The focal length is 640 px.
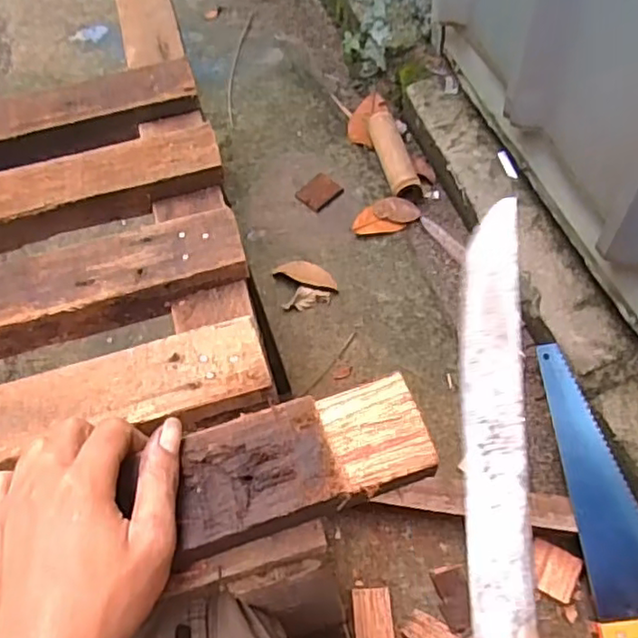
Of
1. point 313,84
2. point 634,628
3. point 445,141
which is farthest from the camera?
point 313,84

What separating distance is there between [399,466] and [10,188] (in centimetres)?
40.4

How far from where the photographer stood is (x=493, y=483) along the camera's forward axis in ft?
1.056

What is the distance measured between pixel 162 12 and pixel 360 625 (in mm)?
715

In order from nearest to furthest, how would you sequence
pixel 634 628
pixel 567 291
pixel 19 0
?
pixel 634 628
pixel 567 291
pixel 19 0

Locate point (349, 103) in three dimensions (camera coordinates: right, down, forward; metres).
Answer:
(0.058, -0.416, 1.230)

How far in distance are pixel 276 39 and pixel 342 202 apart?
51.5 centimetres

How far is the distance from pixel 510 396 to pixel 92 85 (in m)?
0.487

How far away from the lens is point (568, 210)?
86.8 cm

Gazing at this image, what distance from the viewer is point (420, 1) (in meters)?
1.125

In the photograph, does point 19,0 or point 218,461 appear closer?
point 218,461

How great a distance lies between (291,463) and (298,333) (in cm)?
60.0

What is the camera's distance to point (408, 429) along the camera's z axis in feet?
1.174

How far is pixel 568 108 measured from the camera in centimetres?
77.7

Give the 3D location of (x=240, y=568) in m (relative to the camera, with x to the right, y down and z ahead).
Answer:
(-0.043, 0.139, 0.354)

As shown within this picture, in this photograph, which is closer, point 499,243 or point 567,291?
point 499,243

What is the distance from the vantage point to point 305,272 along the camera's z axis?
39.01 inches

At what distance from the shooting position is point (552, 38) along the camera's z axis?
75.8cm

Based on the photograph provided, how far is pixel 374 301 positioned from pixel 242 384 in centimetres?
56.9

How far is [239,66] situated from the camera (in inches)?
51.63

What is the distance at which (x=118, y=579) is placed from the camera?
0.288 meters

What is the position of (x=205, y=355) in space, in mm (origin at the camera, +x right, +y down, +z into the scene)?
(-76, 25, 428)

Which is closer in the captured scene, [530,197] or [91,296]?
[91,296]
